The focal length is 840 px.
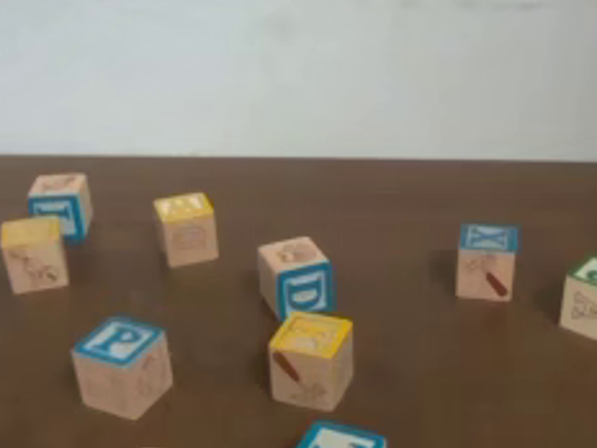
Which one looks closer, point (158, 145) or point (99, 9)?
point (99, 9)

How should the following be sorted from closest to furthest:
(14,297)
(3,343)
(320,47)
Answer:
(3,343)
(14,297)
(320,47)

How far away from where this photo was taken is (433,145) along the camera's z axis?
62.2cm

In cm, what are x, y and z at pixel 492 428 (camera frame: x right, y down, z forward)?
(8.6, 9.0, 35.8)

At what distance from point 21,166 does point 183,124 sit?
124mm

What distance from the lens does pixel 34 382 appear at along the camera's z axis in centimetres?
40.8

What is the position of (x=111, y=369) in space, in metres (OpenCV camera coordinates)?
(-0.080, 0.063, 0.368)

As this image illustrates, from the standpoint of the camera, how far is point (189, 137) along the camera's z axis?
2.104 ft

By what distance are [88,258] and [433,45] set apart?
0.901ft

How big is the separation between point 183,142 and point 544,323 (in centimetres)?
32.4

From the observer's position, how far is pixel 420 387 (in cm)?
38.7

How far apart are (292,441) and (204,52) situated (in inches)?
13.24

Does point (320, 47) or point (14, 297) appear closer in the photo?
point (14, 297)

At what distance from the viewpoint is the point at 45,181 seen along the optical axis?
0.54 m

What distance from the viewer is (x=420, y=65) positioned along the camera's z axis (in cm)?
59.4

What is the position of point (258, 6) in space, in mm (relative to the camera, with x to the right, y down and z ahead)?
(-26, -150, 589)

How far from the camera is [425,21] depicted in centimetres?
58.0

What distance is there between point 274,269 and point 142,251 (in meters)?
0.12

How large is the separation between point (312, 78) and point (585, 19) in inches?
7.68

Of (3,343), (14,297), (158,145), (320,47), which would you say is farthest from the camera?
(158,145)

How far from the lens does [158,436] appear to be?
368 mm

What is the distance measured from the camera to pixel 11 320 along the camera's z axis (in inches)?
17.93

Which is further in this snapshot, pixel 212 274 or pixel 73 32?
pixel 73 32
